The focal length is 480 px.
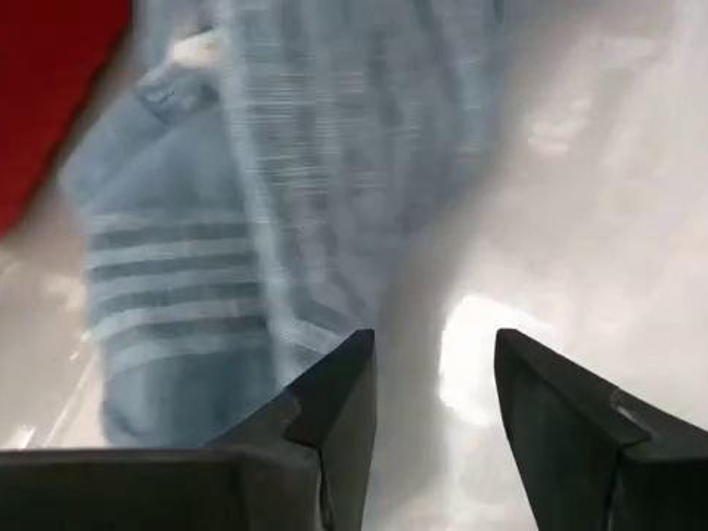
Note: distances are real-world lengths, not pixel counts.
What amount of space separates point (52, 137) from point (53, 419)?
0.666ft

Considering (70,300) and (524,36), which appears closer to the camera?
(524,36)

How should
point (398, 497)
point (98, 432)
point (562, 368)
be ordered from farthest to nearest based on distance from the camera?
point (98, 432), point (398, 497), point (562, 368)

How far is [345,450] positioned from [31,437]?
0.361 metres

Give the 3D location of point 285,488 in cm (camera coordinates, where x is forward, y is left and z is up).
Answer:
(4.5, 0.6, -2.1)

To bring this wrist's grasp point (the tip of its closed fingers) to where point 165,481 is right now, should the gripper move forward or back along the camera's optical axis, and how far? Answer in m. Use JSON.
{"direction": "back", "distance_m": 0.071}

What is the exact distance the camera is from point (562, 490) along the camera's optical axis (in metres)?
0.069

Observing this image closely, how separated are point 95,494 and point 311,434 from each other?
0.028m

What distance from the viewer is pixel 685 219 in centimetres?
19.0

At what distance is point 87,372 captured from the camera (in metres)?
0.336

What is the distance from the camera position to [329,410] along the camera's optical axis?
0.068 meters

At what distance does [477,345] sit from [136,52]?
344mm

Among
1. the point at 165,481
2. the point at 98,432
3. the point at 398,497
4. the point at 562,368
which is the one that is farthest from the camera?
the point at 98,432

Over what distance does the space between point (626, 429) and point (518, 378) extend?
2.7cm

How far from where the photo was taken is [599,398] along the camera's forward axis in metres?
0.068

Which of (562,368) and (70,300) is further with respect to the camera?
(70,300)

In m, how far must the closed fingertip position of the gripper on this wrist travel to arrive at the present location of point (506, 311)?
0.112

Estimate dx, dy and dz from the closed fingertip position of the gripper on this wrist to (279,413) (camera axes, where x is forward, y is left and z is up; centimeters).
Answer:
(-4.0, 2.9, -0.1)

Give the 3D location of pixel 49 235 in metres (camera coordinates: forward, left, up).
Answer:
(0.389, 0.236, 0.024)

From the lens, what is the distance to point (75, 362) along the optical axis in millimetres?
344

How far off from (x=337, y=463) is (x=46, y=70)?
389mm

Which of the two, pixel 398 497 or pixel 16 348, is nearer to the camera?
pixel 398 497

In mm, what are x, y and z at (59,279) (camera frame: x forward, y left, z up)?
(372, 219, -11)

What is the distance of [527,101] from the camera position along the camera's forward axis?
227 mm

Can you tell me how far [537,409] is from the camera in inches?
3.02

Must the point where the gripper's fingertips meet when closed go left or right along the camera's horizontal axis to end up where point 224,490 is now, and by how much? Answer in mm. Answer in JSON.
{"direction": "left", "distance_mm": 28}

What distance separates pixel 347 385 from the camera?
2.99 inches
